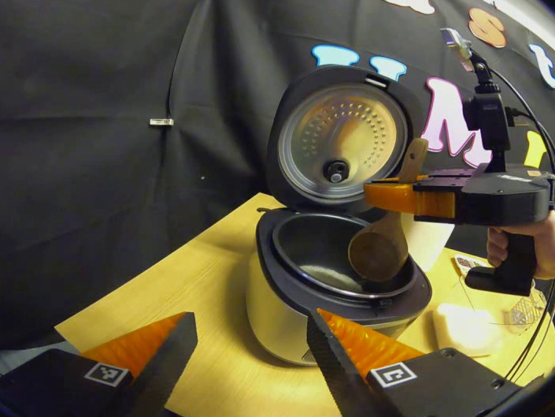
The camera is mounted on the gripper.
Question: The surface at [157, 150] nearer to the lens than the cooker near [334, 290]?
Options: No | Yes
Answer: No

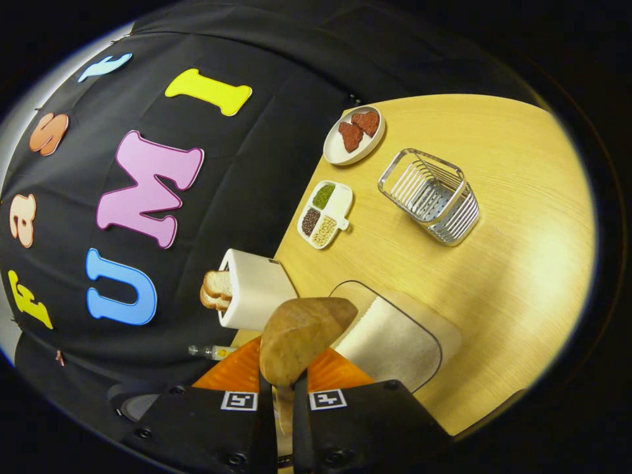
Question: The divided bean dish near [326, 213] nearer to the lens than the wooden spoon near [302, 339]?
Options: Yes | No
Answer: No

